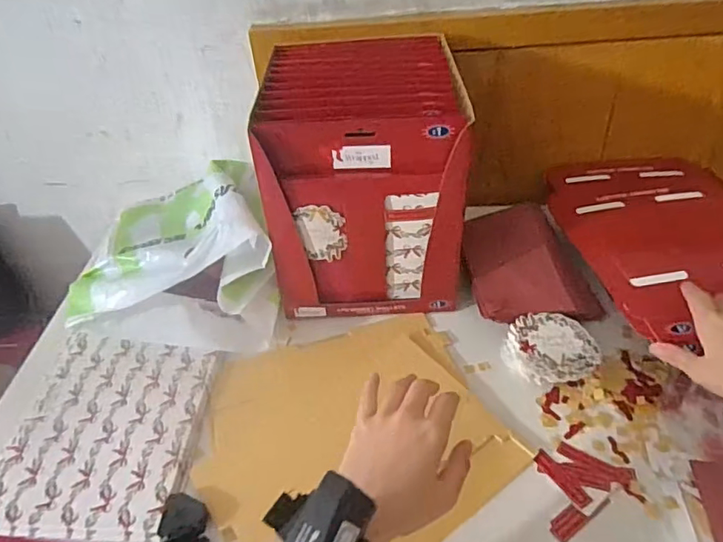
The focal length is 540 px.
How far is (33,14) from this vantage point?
2.250 ft

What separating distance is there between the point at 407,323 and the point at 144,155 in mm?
483

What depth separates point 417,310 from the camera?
25.07 inches

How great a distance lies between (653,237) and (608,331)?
4.88 inches

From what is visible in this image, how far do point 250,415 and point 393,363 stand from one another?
0.159 m

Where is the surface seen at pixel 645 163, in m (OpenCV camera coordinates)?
(0.399, -0.151, 0.765)

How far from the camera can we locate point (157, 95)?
2.462 ft

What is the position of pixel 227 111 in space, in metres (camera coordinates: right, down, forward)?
(-0.185, -0.220, 0.749)

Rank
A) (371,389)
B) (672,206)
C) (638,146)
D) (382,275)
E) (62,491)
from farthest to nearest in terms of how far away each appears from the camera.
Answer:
(638,146), (672,206), (382,275), (62,491), (371,389)

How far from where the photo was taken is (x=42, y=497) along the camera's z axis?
0.494 meters

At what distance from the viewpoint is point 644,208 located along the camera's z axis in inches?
26.03

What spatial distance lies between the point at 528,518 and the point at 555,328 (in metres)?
0.179

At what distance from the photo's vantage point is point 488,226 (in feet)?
2.162

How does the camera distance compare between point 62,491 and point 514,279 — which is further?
point 514,279

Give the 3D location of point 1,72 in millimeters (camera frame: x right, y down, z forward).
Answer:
(-492, -271, 744)

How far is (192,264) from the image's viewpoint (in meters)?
0.576

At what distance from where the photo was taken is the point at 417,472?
355mm

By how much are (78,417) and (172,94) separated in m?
0.438

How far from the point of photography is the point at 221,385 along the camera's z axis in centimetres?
57.8

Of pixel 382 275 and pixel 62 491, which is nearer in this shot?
pixel 62 491

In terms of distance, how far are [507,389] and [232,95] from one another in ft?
1.686

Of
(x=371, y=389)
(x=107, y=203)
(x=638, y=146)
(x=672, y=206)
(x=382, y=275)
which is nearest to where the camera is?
(x=371, y=389)

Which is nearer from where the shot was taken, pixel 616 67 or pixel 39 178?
pixel 616 67
